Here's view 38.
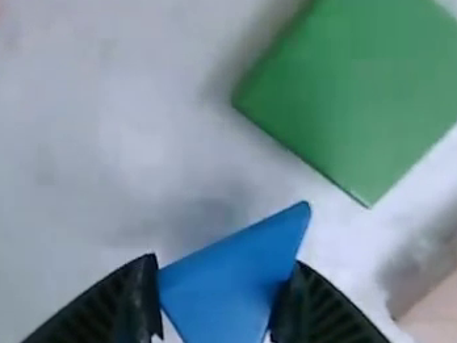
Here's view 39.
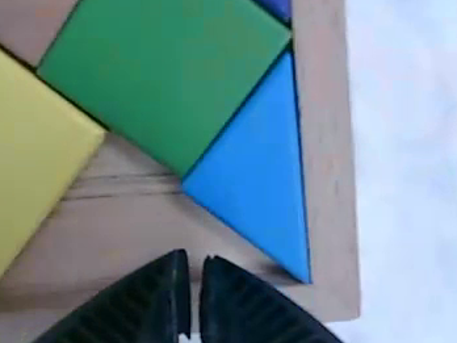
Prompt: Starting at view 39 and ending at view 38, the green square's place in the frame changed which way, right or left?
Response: Right.

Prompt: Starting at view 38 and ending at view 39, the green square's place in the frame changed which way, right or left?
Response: Left.

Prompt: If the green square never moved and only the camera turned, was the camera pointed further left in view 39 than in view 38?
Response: No.

